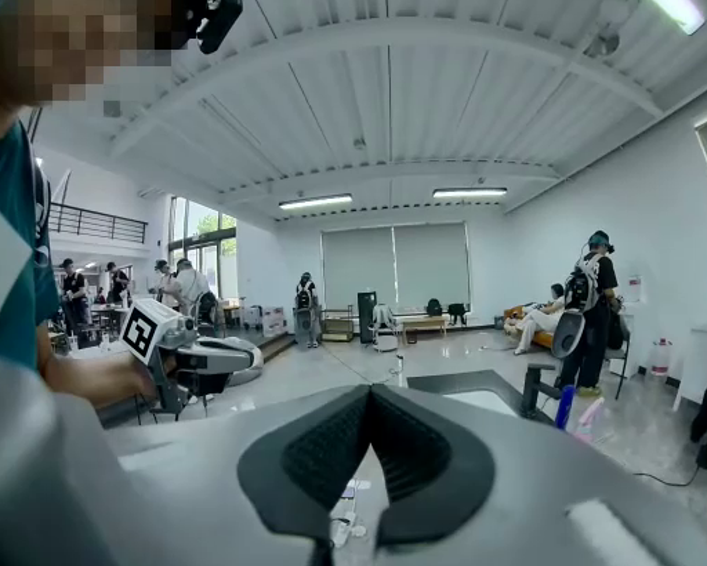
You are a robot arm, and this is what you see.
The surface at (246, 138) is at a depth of 2.0 metres.
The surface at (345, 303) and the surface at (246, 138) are 4.0 metres apart.
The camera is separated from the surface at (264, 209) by 4.4 metres.
